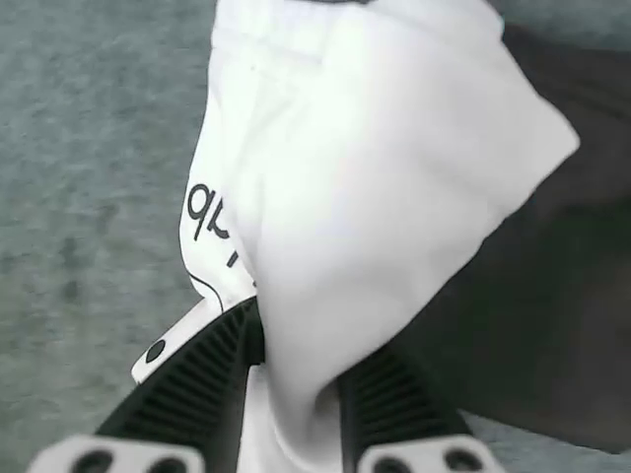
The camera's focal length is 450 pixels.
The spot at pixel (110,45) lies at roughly 25.7 cm from the camera.
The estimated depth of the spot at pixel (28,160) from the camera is 26.4 cm.
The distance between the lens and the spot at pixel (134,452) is 7.1 cm.
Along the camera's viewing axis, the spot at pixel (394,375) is 9.8 cm out.
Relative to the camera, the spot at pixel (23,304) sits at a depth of 27.0 cm.
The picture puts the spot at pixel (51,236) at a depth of 26.7 cm.
